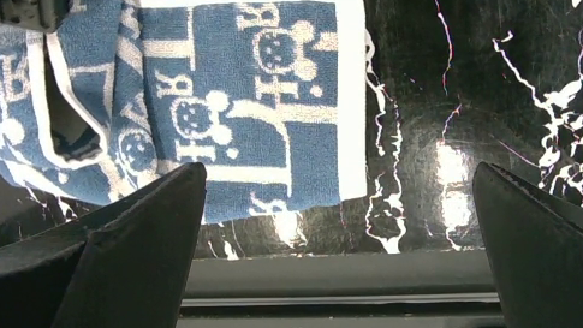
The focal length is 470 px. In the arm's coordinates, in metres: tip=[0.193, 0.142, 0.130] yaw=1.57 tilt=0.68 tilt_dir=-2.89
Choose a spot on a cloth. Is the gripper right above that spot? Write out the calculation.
Cloth: at (241, 84)
Where the gripper would land: (383, 104)
Gap right in the picture ≈ -0.080 m
Gap up in the picture ≈ 0.011 m
Picture right, in the arm's axes = (cos(yaw), sin(yaw)) = (cos(1.57), sin(1.57)) = (0.001, 1.000)
Picture up, in the arm's axes = (-sin(yaw), cos(yaw)) = (-1.000, 0.001)
Move = gap right × picture right + gap up × picture up = -0.080 × (0.001, 1.000) + 0.011 × (-1.000, 0.001) = (-0.011, -0.080) m
Goal = tip + move = (0.193, 0.142) + (-0.011, -0.080) = (0.182, 0.062) m
Length of the move = √((-0.011)² + (-0.080)²) = 0.081 m
Lined up (within 0.02 m)? 0.081 ≥ 0.02, so no
